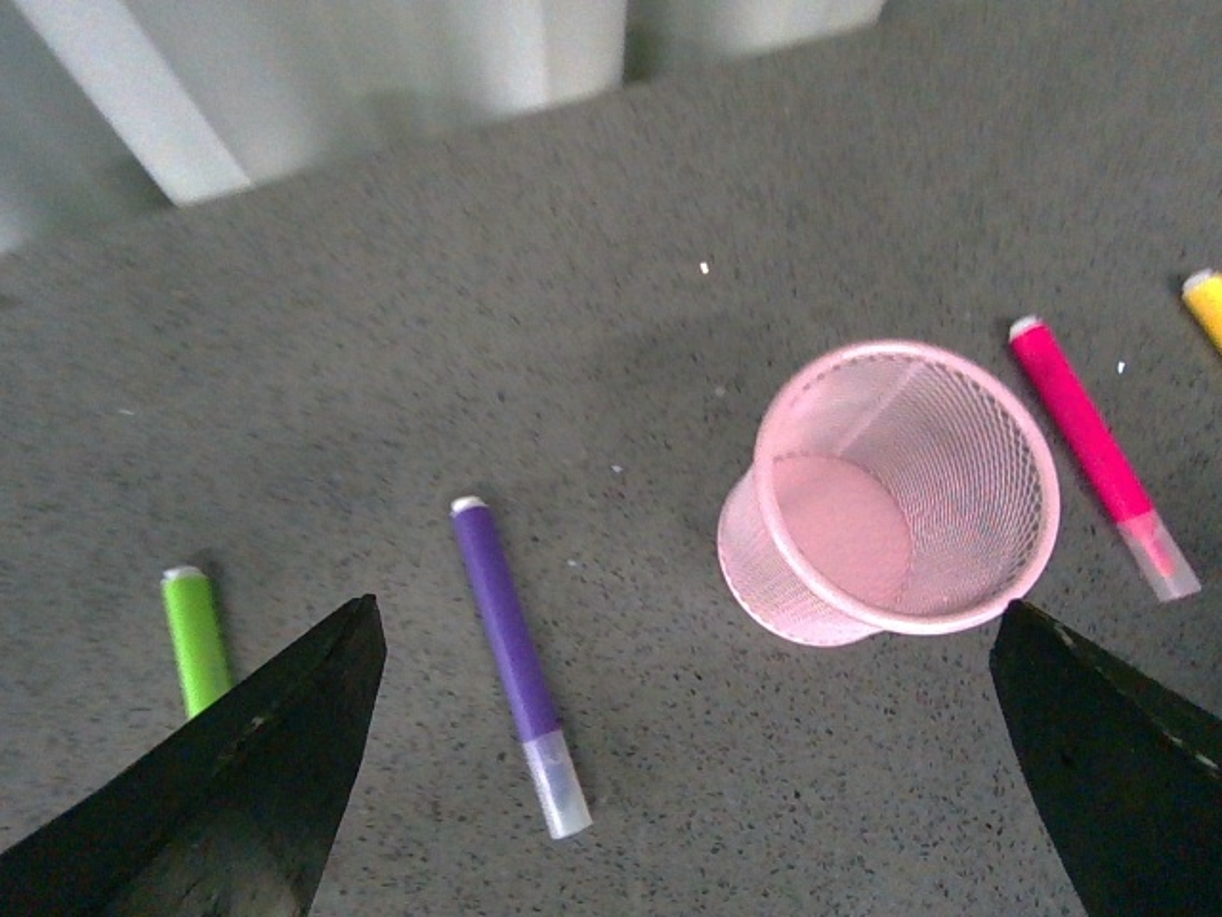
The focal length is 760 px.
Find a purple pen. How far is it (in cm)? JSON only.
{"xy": [537, 721], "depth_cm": 28.2}
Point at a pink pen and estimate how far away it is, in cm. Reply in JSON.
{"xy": [1127, 501], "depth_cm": 32.0}
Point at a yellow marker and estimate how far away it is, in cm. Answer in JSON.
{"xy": [1203, 287], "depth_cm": 36.4}
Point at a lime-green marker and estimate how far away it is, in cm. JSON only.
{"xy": [184, 587], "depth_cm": 29.5}
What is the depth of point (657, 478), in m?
0.329
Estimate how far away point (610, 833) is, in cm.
28.1
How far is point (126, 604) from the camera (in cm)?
30.5
